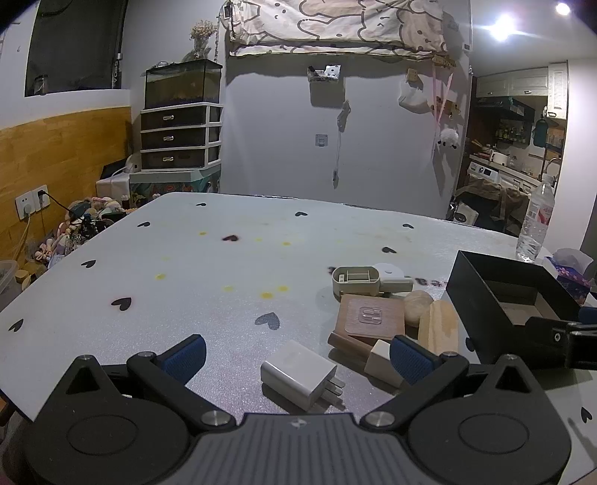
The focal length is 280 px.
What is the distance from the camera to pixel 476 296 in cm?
29.7

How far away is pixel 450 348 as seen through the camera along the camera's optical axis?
0.802ft

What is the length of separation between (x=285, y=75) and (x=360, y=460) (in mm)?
1310

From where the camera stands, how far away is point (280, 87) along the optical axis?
103.4 centimetres

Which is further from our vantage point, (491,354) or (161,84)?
(161,84)

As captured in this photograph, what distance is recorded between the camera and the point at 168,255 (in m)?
0.426

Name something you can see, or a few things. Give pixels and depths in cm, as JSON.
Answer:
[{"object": "brown square block", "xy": [370, 315], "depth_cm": 29.5}, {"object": "beige plastic holder", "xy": [354, 280], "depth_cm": 37.6}, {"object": "round wooden ball", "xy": [417, 302], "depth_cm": 31.3}, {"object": "white table", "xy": [186, 269], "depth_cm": 39.3}, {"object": "white plug charger", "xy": [299, 374], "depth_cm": 21.8}, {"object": "stick", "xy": [350, 345], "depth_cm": 26.0}]

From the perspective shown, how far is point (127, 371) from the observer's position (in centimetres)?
8.2

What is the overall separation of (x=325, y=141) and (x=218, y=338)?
1.099 metres

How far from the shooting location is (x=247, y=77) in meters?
1.016

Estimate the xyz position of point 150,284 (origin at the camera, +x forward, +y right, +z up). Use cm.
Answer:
(35.2, -20.6, -1.7)

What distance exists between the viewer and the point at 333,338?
26.8 cm

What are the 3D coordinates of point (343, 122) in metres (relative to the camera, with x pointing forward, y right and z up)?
(1.085, 0.197, 0.659)

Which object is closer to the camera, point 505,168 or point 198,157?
point 198,157

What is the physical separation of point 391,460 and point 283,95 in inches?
51.21

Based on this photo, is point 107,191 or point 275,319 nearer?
point 275,319

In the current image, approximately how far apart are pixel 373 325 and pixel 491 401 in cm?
22.9

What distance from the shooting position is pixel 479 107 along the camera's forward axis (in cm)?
235.6
